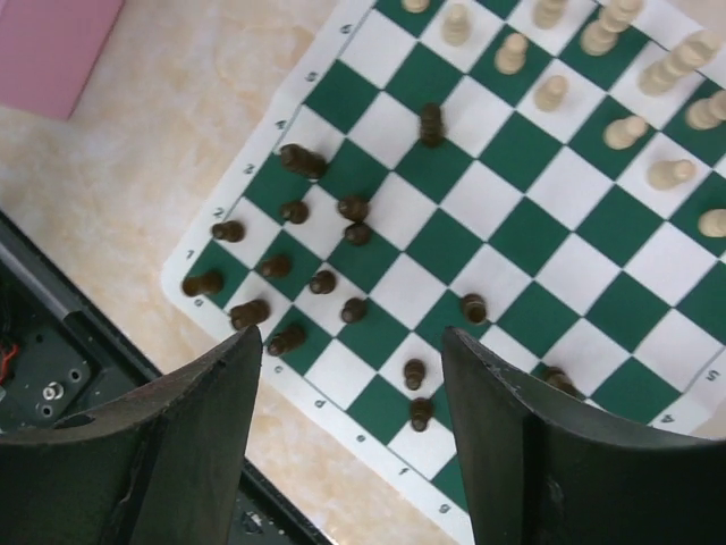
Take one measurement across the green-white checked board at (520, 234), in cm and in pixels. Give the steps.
Real size ≈ 33.4 cm
Edge pixels: (305, 55), (719, 401)
Size in pixels = sqrt((719 - 305)^2 + (401 - 55)^2) = 540 px
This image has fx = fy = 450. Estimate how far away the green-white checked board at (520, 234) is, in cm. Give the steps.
Depth = focal length * real size / size in pixels = 450 * 33.4 / 540 = 27.8 cm
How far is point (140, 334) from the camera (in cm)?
33.1
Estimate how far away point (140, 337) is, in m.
0.33
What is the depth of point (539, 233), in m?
0.27
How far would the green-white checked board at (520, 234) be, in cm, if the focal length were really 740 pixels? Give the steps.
Depth = focal length * real size / size in pixels = 740 * 33.4 / 540 = 45.8 cm
